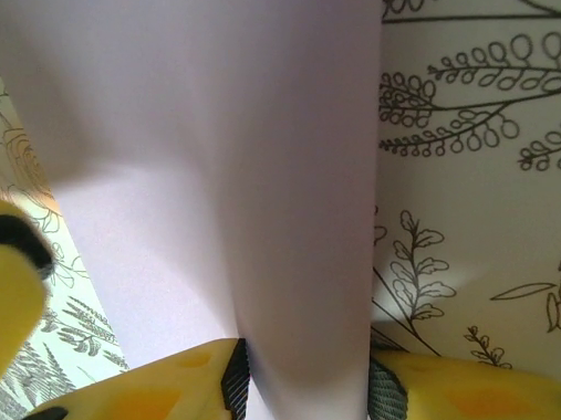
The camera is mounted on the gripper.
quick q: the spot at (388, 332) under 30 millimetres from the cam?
No

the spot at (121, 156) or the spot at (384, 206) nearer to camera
The spot at (384, 206)

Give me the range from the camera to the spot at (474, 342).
72 millimetres

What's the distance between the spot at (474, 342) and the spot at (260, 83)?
55 millimetres

